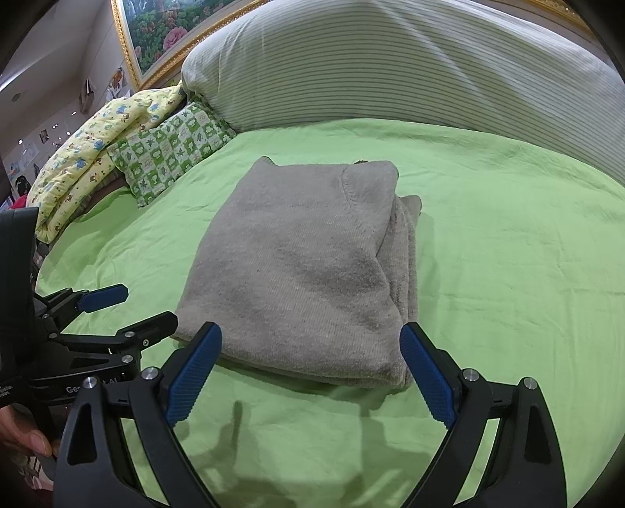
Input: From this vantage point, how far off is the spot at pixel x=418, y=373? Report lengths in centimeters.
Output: 9.1 centimeters
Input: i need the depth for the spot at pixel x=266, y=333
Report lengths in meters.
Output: 0.190 meters
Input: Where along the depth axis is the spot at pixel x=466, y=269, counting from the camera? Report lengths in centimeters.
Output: 22.6 centimeters
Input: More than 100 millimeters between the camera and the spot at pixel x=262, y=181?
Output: yes
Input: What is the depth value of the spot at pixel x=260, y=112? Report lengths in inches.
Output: 21.5 inches
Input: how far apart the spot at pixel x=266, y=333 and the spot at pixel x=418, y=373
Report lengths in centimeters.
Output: 13.0 centimeters
